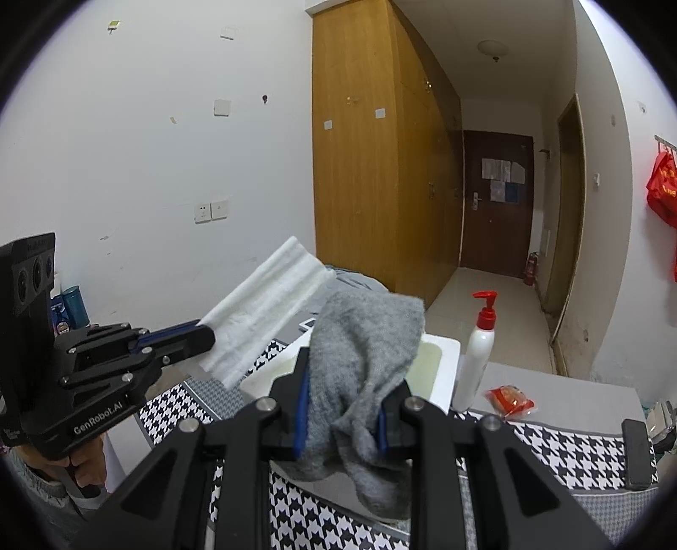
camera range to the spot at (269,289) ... 7 in
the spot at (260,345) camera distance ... 7 in
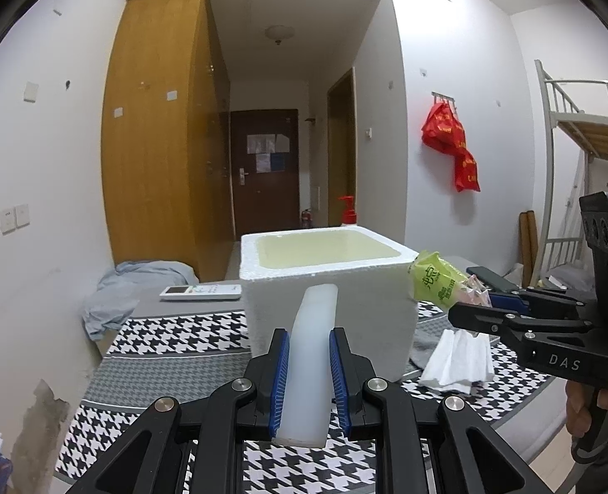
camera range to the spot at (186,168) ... 49 in
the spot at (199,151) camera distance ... 61 in
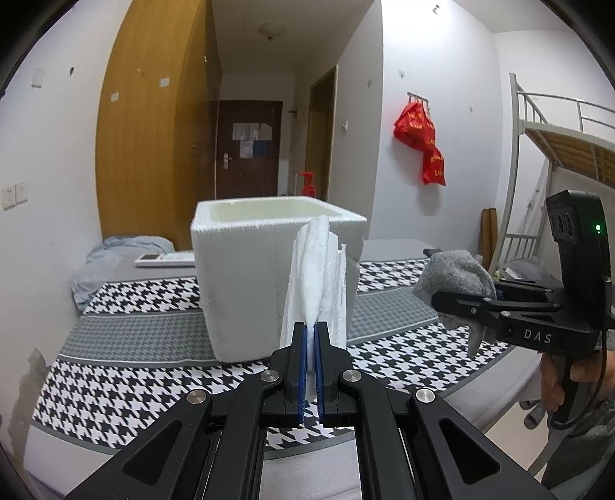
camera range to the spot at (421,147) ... 51 in
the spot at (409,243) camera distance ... 28 in
